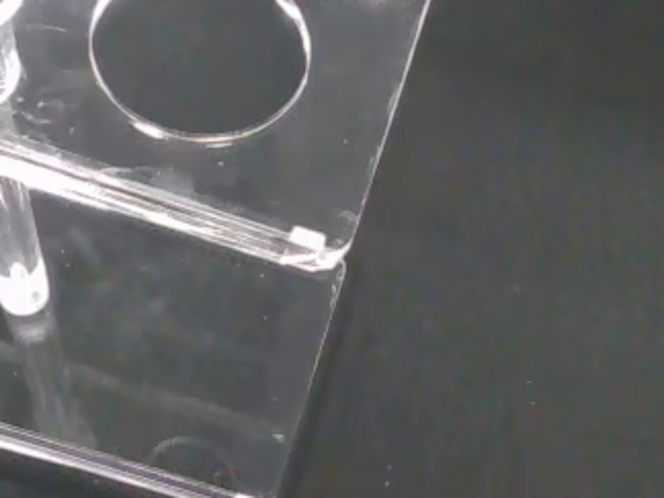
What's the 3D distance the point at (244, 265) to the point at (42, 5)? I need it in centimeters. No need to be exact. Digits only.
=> 18
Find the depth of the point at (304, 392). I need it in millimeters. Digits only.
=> 425
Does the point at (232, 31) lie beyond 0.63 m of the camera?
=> no
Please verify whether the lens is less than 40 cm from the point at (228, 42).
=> yes
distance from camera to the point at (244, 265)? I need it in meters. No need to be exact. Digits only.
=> 0.44
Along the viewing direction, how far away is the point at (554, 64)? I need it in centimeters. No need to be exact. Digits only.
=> 49
